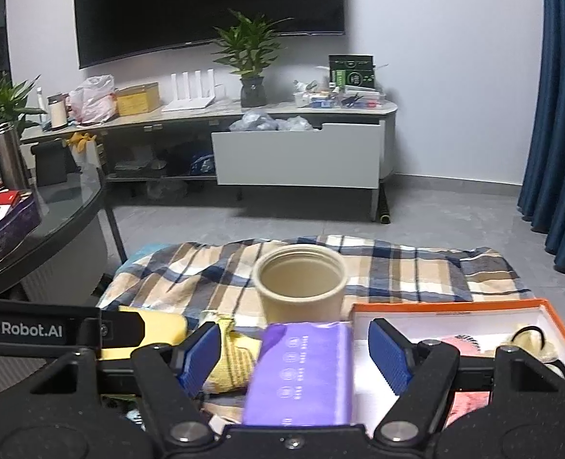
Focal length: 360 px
For the spot at [526, 115] versus the spot at [392, 345], closer to the camera is the spot at [392, 345].
For the spot at [97, 94] versus the spot at [35, 234], closer to the camera is the spot at [35, 234].
For the spot at [238, 167] versus the spot at [129, 198], closer to the camera is the spot at [238, 167].
From where the picture was taken, the spot at [324, 7] is about 1.33 m away.
In the real scene, the spot at [392, 345] and the spot at [324, 7] are separated by 1.58 m, point to point.
The real-world distance between the spot at [526, 115] and the spot at [97, 94] is approximately 2.06 m.
Between the spot at [35, 234] and the spot at [238, 167], the distance is 0.86 m.
